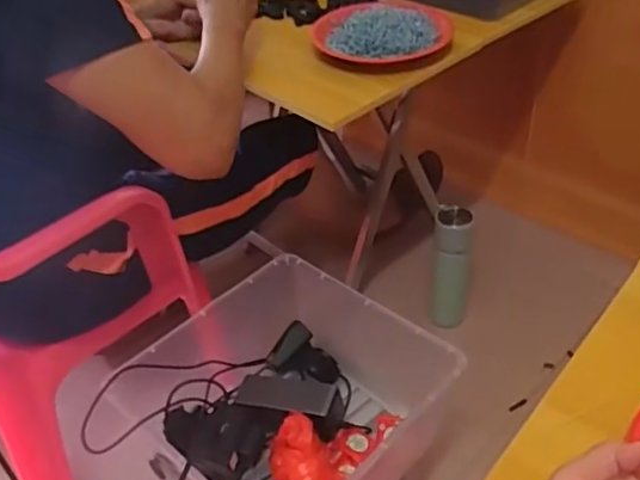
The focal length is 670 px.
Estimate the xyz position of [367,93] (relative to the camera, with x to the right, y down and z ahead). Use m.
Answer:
(0.062, -0.188, 0.860)

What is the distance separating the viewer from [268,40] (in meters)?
0.979

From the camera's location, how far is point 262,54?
96.1 cm

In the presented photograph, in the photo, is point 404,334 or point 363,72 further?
point 363,72

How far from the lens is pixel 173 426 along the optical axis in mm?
807

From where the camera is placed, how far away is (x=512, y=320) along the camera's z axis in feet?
4.191

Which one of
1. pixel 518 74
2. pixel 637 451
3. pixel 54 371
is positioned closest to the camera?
pixel 637 451

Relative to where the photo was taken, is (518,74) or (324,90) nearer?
(324,90)

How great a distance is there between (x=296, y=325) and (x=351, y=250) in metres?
0.429

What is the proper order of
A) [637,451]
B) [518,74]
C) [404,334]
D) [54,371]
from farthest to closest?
1. [518,74]
2. [54,371]
3. [404,334]
4. [637,451]

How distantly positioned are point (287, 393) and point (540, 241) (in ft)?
1.997

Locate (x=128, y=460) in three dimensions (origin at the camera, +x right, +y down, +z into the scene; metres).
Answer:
(-0.309, 0.357, 1.091)

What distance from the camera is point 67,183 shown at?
3.133 feet

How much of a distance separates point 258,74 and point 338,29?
0.441 feet

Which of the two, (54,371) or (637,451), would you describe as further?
(54,371)

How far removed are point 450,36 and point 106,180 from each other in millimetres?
540

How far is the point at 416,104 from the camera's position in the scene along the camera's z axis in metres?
1.389

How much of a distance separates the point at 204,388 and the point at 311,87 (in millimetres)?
419

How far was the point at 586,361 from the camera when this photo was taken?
540 millimetres

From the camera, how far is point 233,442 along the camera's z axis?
0.780m

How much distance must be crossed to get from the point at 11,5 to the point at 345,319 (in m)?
0.557

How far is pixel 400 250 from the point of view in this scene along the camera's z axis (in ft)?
4.988

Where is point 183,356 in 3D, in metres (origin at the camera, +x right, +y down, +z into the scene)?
(-0.197, 0.169, 0.976)
